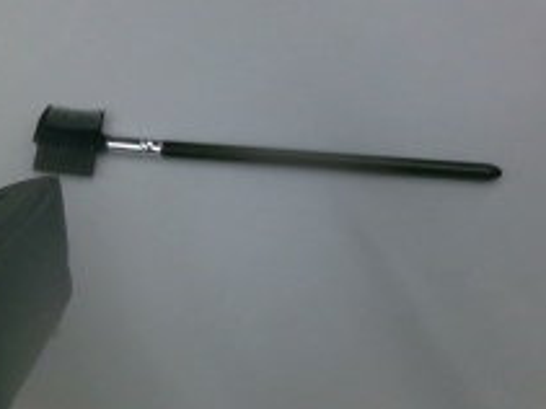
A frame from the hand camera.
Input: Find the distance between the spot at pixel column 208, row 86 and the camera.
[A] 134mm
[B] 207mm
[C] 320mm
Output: B
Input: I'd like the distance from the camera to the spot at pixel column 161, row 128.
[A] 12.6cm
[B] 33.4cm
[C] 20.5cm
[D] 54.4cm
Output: C
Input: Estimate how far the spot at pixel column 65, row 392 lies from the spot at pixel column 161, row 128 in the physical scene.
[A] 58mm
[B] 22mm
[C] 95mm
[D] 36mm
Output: C
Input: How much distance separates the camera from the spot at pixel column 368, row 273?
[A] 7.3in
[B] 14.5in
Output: A
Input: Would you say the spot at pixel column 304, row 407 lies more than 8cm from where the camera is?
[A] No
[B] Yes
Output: B
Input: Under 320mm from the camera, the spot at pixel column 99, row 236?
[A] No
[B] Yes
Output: B
